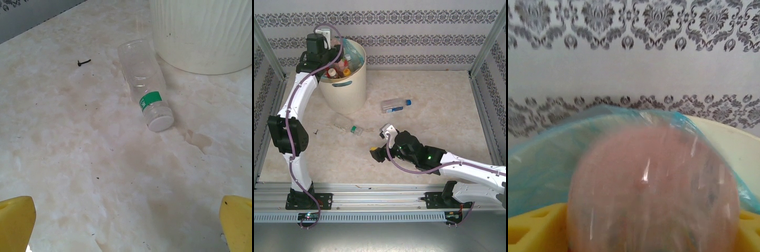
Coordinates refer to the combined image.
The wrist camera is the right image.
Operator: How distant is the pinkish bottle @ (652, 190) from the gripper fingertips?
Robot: 24 millimeters away.
